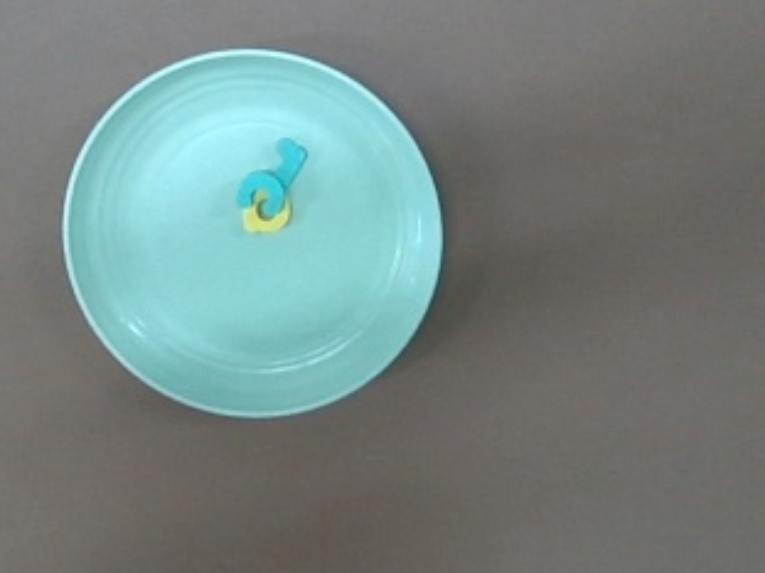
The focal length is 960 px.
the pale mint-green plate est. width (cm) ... 19.7
